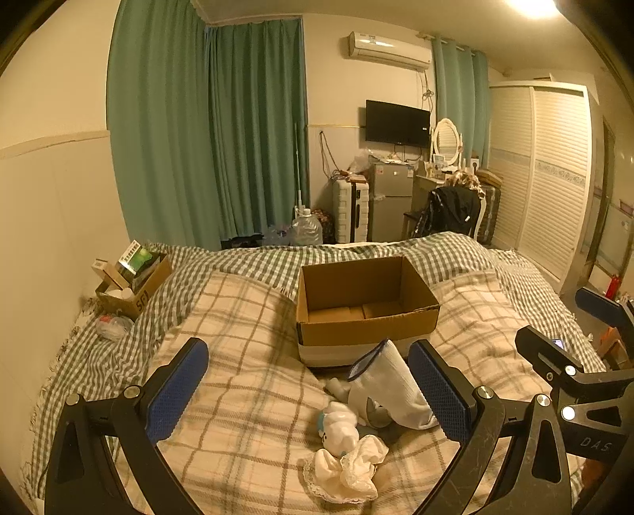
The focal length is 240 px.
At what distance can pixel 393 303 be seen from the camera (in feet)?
1.70

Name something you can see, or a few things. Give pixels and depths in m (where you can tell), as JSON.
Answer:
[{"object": "plastic bag", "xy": [113, 327], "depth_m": 0.447}, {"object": "wardrobe", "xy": [551, 174]}, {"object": "cream frilly scrunchie", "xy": [347, 470], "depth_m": 0.165}, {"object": "jacket", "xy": [456, 210], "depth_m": 1.369}, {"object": "water jug", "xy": [307, 230]}, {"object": "fridge", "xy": [390, 202], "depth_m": 2.102}]

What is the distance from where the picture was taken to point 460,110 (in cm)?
189.8

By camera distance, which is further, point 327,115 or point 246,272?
point 327,115

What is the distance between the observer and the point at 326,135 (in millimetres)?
2136

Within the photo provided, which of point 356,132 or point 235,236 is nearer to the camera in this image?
point 356,132

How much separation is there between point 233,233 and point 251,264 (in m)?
2.08

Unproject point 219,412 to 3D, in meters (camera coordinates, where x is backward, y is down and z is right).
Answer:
(-0.242, 0.169, -0.105)

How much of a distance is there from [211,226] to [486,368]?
7.281ft

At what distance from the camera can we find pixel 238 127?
2034 mm

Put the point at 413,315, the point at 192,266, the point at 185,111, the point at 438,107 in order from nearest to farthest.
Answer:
the point at 413,315
the point at 192,266
the point at 185,111
the point at 438,107

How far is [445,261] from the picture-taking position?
54.0 cm

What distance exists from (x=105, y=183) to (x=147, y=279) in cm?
45.7

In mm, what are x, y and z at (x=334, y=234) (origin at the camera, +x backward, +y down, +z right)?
(-2359, -359, 265)

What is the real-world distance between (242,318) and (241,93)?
240.2cm

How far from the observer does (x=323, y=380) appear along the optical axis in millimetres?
352

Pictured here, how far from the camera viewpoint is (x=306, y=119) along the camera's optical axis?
2053mm

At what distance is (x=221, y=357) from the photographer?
329 millimetres
